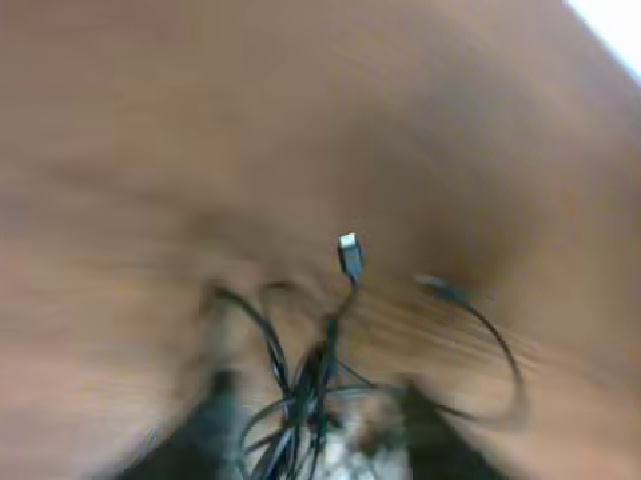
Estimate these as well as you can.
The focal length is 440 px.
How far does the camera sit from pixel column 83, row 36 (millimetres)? Depth: 234mm.
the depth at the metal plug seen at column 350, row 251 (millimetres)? Its depth is about 319mm.
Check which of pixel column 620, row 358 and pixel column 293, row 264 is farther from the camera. My answer is pixel column 620, row 358.
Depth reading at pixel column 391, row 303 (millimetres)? I'd say 343mm.
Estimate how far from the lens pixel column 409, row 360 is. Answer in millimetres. Around 350mm.
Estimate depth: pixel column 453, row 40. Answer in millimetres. Roughly 398mm from the viewpoint.
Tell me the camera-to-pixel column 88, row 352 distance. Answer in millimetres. About 229mm.
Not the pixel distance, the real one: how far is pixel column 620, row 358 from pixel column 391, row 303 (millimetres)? ~403mm
